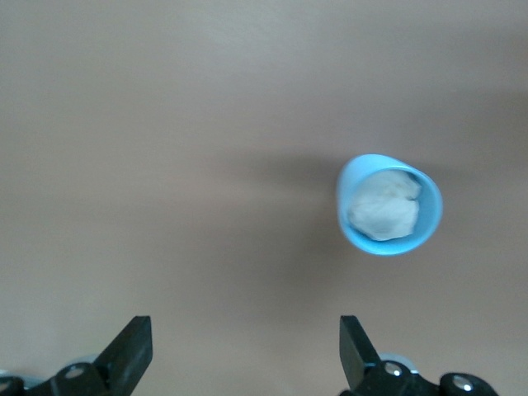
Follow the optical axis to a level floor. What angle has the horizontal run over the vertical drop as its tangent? 21°
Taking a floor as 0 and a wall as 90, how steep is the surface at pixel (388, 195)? 18°
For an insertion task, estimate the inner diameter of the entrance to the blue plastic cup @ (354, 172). 7.1 cm
